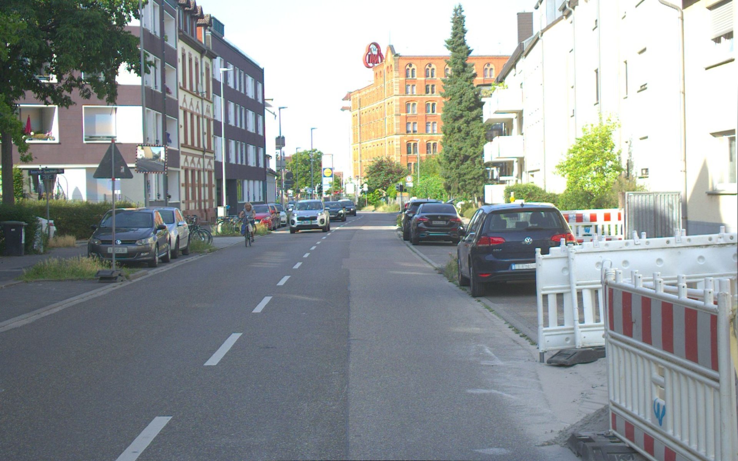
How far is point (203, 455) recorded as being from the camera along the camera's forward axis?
8.06m

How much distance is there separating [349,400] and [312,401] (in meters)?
0.28

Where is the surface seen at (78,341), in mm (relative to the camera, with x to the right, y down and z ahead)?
(-3281, 1312, 14998)

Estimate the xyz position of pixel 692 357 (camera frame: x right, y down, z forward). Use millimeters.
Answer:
(1580, 634, 6378)

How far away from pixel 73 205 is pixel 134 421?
50.1 m

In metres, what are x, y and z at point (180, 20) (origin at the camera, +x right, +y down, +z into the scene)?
(-10.70, -11.72, 75.63)

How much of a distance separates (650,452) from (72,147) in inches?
2283

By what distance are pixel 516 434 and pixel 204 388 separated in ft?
10.7

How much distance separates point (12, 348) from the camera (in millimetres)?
14561

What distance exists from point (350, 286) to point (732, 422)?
17692 millimetres

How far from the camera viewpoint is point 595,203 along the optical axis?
151 ft

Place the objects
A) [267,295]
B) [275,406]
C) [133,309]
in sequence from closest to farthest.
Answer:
[275,406]
[133,309]
[267,295]

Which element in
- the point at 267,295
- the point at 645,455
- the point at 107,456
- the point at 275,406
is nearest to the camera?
the point at 645,455

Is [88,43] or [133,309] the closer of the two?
[133,309]

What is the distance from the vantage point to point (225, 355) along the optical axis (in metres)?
13.1

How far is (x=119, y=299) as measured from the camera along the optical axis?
21202 mm

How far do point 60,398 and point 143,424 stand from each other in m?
1.61

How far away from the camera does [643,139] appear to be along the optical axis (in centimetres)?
4425

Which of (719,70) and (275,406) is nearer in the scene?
(275,406)

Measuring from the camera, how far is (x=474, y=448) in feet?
27.3

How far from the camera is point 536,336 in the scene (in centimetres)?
1474

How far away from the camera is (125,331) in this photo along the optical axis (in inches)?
632
